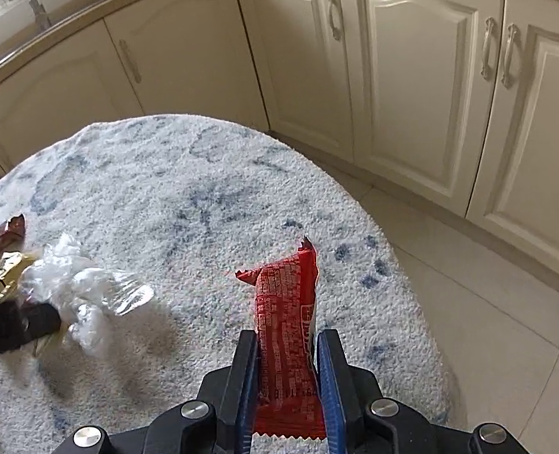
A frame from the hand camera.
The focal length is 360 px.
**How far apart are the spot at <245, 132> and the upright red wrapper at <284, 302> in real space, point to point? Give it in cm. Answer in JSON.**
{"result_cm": 18.1}

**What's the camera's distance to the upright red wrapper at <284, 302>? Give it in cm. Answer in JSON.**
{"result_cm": 12.4}

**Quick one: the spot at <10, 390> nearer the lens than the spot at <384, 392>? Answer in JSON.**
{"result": false}

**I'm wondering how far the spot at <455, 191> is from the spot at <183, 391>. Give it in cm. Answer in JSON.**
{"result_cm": 94.7}

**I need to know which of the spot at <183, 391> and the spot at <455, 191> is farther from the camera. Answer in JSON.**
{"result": "spot at <455, 191>"}

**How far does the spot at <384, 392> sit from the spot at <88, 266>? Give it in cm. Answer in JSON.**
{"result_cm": 16.9}

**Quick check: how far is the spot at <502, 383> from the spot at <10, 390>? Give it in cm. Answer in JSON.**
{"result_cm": 94.4}

